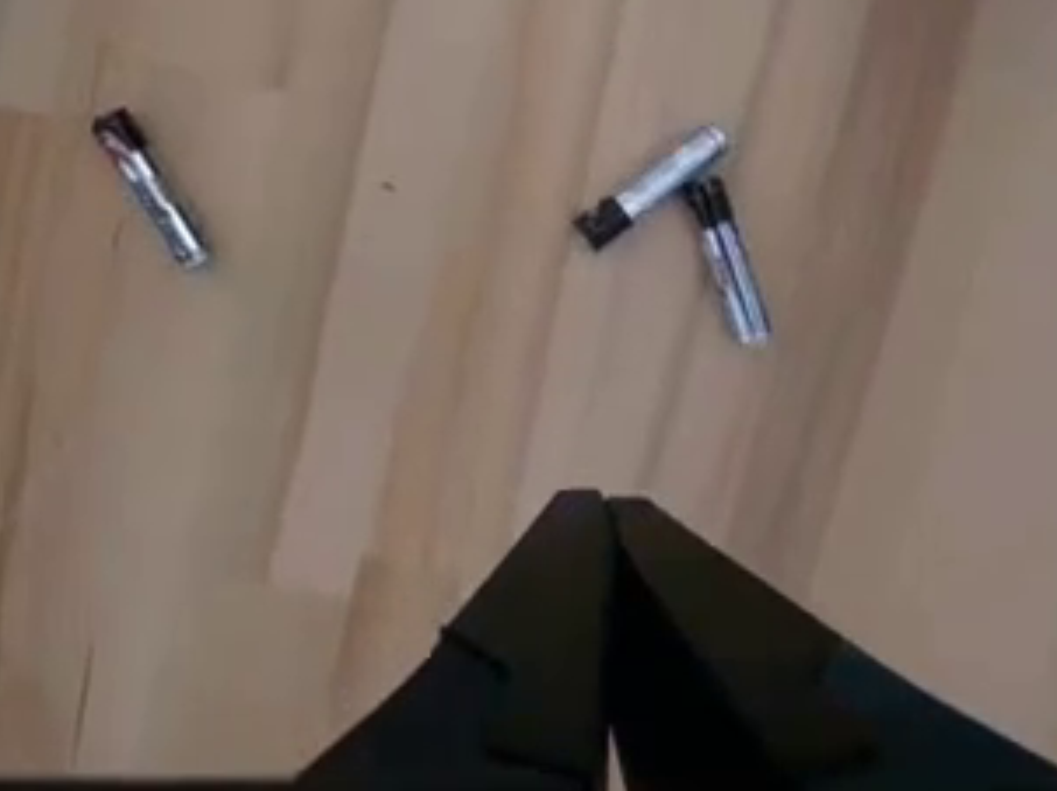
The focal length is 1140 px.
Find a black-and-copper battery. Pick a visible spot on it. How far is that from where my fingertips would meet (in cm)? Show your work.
Where the fingertips would meet: pixel (599, 546), depth ≈ 11.0 cm
Black-and-copper battery: pixel (117, 127), depth ≈ 27.3 cm
Forward = object depth - fingertip depth = 27.3 - 11.0 = 16.3 cm
Right of the fingertips ≈ -10.1 cm
Down from the fingertips ≈ -7.2 cm
Distance = sqrt(forward^2 + right^2 + down^2) = sqrt(16.3^2 + (-10.1)^2 + (-7.2)^2) = 20.5 cm
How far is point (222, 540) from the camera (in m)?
0.29
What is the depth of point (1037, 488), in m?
0.30
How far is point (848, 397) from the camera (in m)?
0.30
